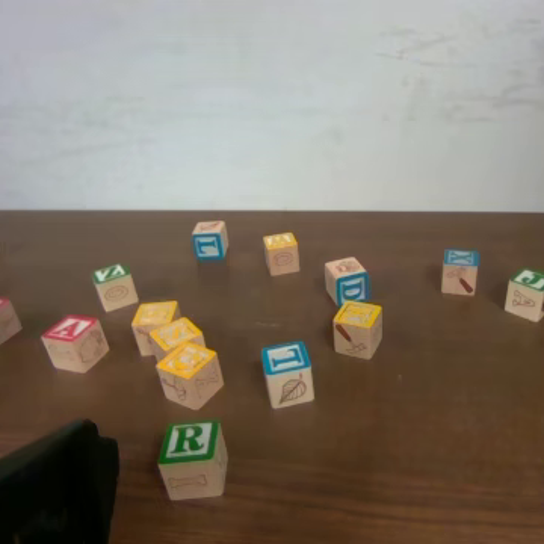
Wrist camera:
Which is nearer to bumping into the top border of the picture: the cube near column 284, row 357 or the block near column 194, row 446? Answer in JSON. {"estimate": "the cube"}
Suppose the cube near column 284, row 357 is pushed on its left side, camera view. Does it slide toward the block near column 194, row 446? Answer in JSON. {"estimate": "no"}
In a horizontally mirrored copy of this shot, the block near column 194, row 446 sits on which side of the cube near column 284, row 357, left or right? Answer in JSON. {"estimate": "right"}
